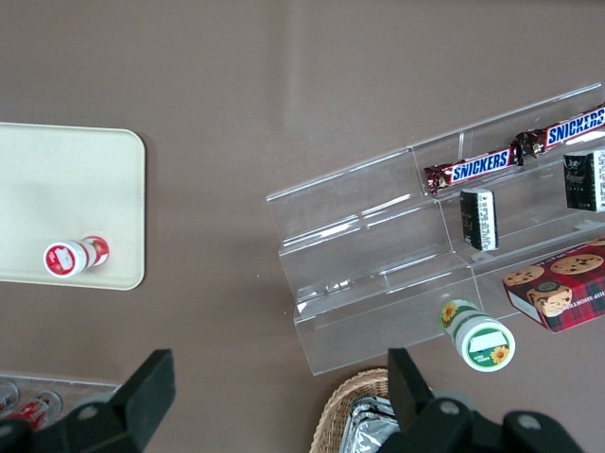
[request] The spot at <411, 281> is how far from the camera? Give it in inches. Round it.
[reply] 20 inches
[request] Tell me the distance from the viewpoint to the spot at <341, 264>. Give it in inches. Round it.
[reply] 23 inches
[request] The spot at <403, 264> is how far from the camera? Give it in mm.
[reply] 586 millimetres
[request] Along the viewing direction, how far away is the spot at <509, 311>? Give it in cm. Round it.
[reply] 48 centimetres
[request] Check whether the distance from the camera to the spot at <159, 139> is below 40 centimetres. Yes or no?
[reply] No
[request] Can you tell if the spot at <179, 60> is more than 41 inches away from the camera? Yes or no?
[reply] No
